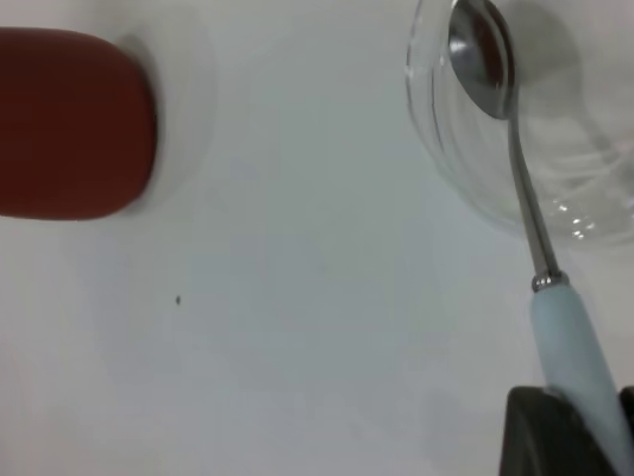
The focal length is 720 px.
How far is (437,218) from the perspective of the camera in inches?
8.62

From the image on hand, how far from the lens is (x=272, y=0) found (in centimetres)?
27.8

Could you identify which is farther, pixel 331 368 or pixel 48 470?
pixel 48 470

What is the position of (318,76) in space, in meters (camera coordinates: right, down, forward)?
(0.000, -0.058, 0.259)

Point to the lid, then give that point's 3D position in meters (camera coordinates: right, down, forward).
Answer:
[610,129], at (0.070, -0.026, 0.177)

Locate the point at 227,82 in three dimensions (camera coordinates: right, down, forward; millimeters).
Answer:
(-37, -65, 304)

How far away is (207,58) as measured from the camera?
315mm

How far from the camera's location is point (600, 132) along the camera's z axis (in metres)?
0.18

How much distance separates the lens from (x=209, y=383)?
32.2cm

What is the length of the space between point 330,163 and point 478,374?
0.296 feet

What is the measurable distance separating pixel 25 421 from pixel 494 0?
454 mm

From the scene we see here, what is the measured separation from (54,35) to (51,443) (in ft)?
0.91

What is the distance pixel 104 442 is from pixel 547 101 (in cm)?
32.5

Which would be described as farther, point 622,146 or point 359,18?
point 359,18

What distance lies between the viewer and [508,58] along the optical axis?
192mm

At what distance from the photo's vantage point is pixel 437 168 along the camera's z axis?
8.59 inches

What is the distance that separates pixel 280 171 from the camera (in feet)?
0.91

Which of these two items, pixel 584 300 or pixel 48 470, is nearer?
pixel 584 300
